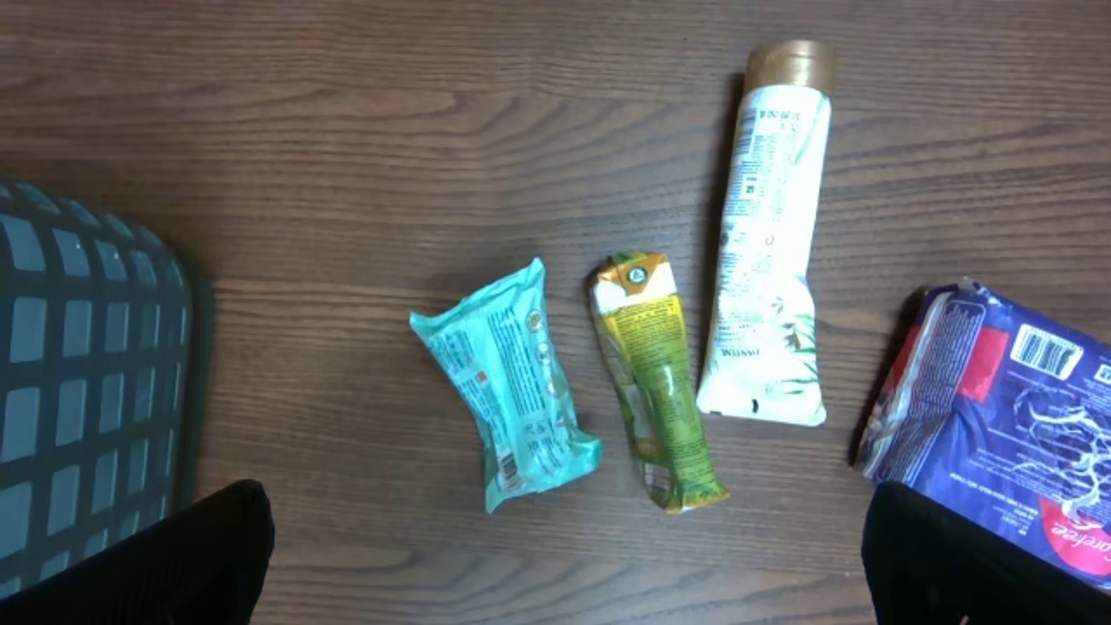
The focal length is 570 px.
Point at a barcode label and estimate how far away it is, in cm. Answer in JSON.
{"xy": [1047, 353], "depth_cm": 28.0}
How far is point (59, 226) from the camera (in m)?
0.227
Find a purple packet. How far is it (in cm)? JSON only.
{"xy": [990, 422], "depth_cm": 28.3}
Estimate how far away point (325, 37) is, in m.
0.352
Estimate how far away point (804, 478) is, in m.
0.343
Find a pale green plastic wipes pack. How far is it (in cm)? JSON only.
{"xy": [488, 339], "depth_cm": 31.9}
